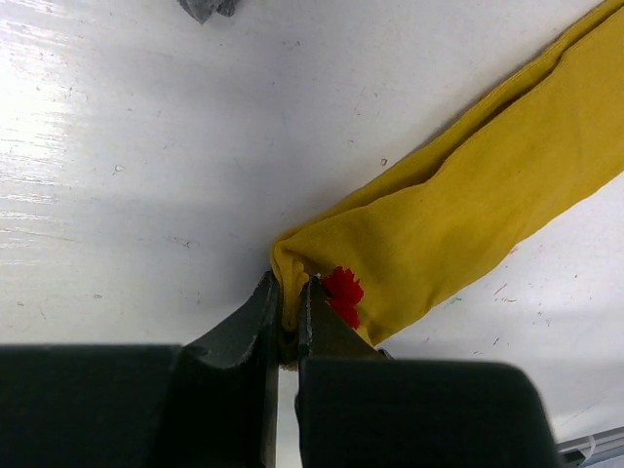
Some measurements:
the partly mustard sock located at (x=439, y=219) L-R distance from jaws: Right: 5.6 cm.
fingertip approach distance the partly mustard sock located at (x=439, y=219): 1.9 cm.
